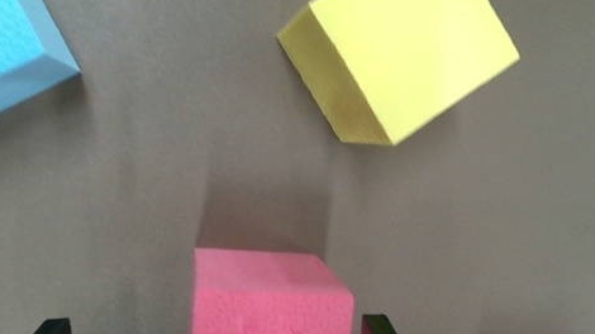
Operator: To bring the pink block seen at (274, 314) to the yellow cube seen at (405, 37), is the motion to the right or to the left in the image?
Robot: Right.
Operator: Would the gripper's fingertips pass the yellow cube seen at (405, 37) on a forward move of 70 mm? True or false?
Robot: True.
